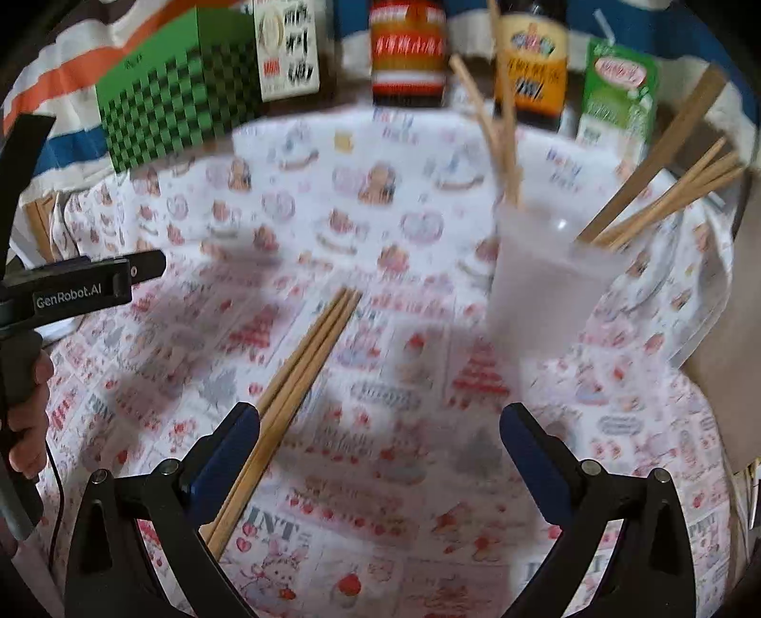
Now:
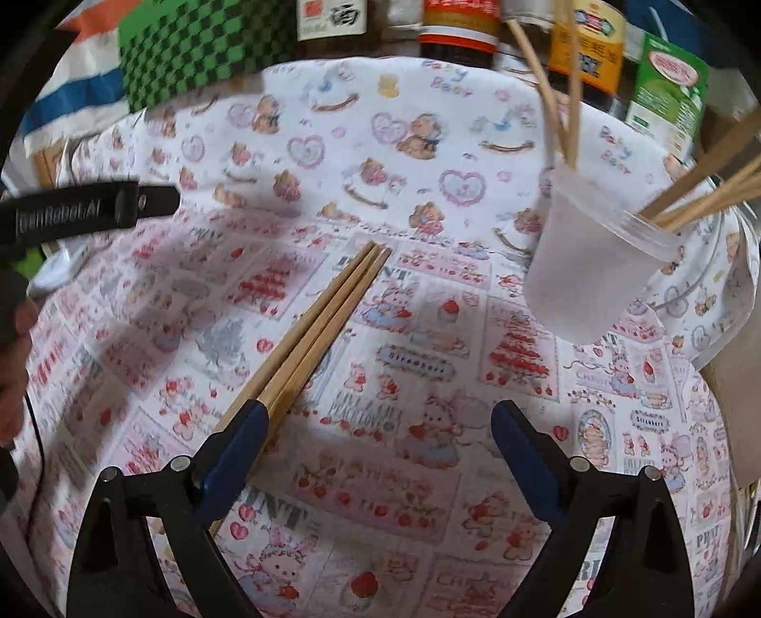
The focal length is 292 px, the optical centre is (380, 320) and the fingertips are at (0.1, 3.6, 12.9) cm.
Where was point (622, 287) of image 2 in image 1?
[575, 305]
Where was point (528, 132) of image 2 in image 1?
[477, 168]
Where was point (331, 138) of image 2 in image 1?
[299, 192]
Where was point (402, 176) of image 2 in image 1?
[365, 222]
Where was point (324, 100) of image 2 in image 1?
[288, 159]
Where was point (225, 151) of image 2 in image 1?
[206, 209]
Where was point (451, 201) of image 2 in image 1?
[412, 242]
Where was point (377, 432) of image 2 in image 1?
[353, 457]
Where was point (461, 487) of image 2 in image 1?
[428, 500]
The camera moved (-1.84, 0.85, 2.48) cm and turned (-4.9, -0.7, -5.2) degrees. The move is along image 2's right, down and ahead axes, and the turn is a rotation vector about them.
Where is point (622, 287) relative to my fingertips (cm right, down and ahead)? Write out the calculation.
In image 1: (575, 305)
Lens distortion: too large to triangulate
Depth by eye ≈ 12.5 cm
Right of the camera ≈ 14.0 cm
Down from the camera ≈ -1.9 cm
Offset = (right, down, depth) − fingertips = (14.0, -1.9, 12.5) − (0.1, 3.6, 12.9) = (13.9, -5.5, -0.4) cm
If I closed now, would that point be between the fingertips? no
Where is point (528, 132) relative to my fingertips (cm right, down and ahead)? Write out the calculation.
In image 1: (477, 168)
Lens distortion: too large to triangulate
Depth by eye ≈ 15.6 cm
Right of the camera ≈ 10.5 cm
Down from the camera ≈ -13.4 cm
Offset = (right, down, depth) − fingertips = (10.5, -13.4, 15.6) − (0.1, 3.6, 12.9) = (10.4, -17.0, 2.7) cm
If I closed now, would that point be between the fingertips? no
